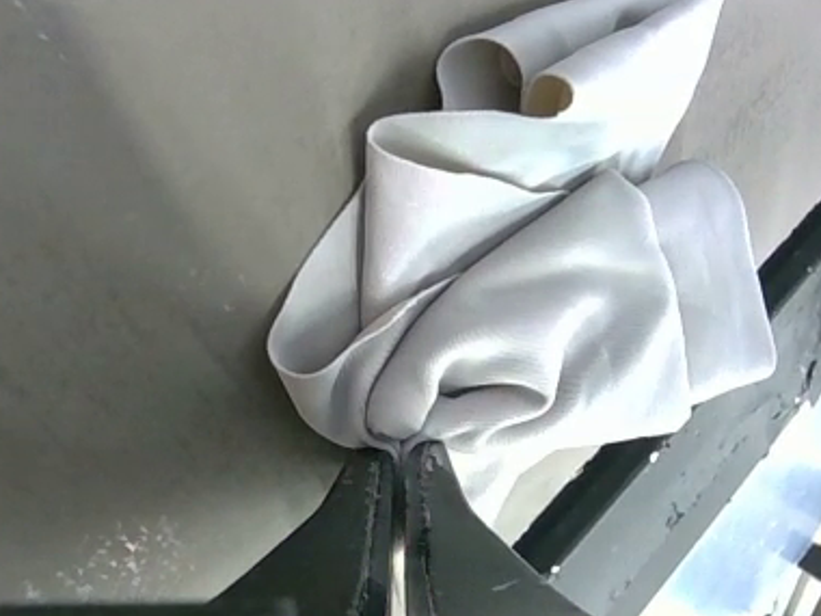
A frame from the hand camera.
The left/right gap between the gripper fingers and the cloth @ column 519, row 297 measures 0.7in to the right.
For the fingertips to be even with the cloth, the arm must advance 0.5in.
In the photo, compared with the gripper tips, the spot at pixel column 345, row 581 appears lower.
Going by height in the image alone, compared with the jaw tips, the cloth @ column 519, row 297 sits higher.
